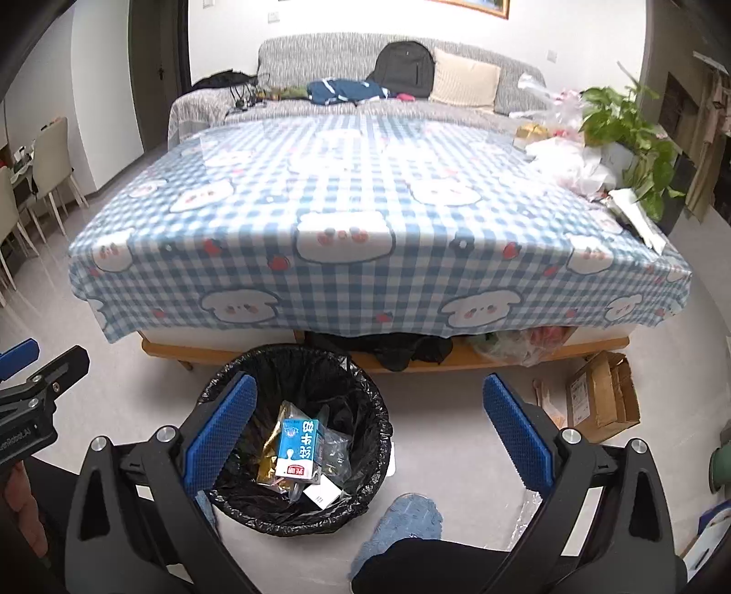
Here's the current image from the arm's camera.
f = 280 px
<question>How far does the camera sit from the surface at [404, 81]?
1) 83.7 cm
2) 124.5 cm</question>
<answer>2</answer>
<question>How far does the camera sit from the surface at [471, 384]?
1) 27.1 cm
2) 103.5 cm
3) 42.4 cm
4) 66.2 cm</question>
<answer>4</answer>
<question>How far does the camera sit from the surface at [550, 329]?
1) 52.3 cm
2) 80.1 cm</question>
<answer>1</answer>
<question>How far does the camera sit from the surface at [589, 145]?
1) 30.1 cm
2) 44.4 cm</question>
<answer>2</answer>
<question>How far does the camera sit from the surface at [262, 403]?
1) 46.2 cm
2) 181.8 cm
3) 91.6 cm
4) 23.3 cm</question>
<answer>1</answer>
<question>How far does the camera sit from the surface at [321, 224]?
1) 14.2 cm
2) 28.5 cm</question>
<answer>2</answer>
